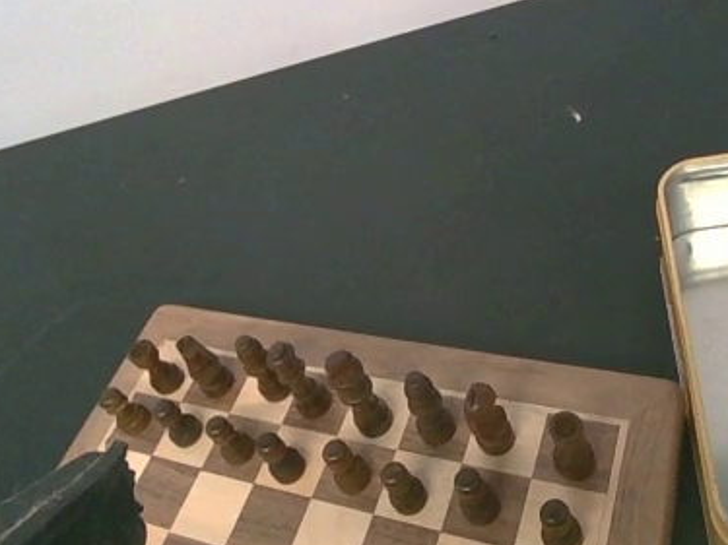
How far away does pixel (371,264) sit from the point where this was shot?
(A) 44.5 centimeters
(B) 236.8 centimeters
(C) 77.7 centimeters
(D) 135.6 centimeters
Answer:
A
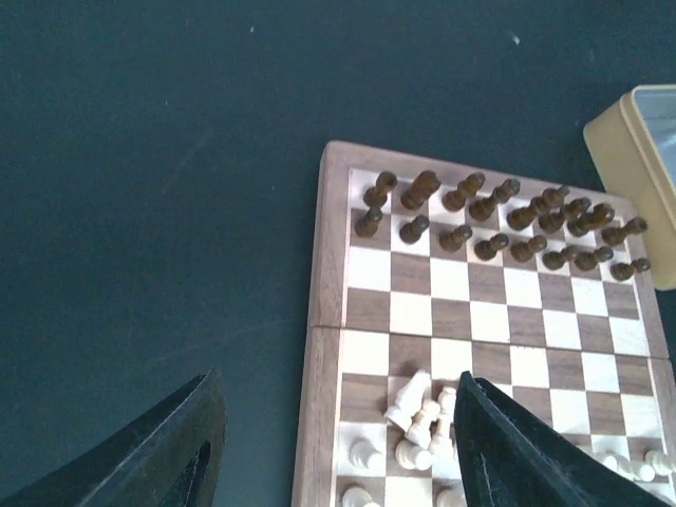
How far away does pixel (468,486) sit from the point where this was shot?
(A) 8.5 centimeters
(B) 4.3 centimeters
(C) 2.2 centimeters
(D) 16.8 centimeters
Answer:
A
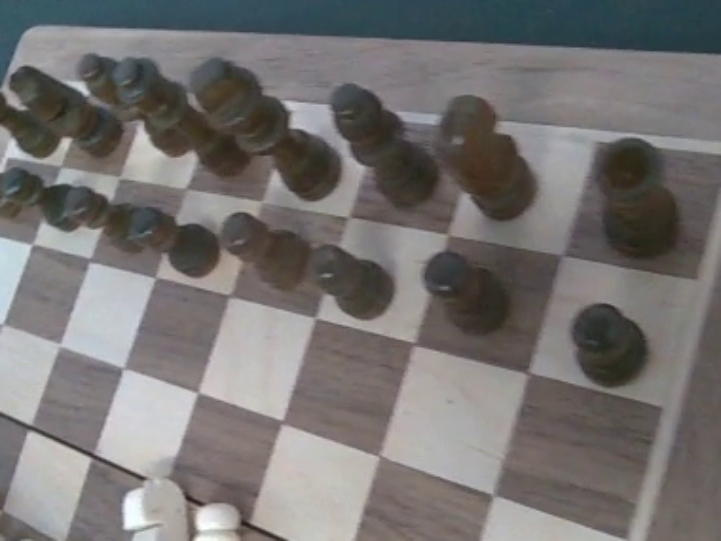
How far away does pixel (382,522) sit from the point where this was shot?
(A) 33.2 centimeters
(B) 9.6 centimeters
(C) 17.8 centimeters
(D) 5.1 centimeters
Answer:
C
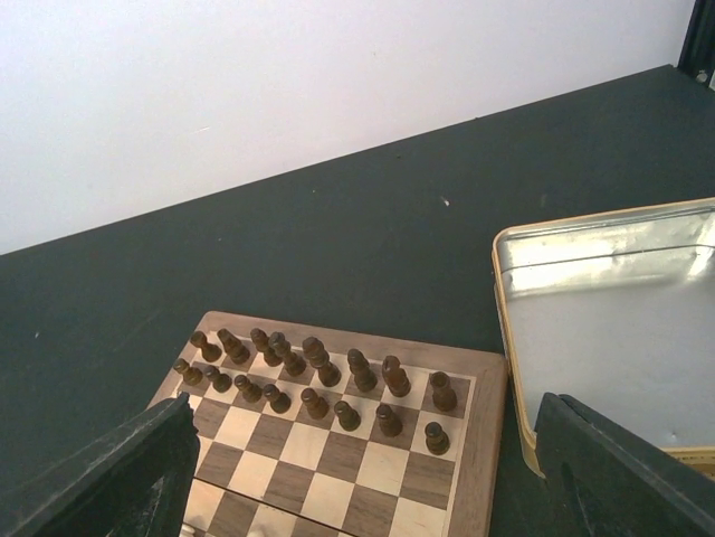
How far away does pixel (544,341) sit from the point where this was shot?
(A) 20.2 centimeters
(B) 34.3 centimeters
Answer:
B
